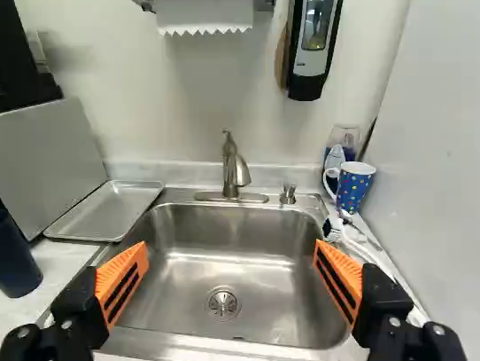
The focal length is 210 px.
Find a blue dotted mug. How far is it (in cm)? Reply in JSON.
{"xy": [355, 174], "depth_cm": 56.8}
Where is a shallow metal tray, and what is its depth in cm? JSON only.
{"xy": [105, 216], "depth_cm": 66.2}
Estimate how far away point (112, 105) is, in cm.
72.4
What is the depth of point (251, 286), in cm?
68.1
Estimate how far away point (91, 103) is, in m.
0.728
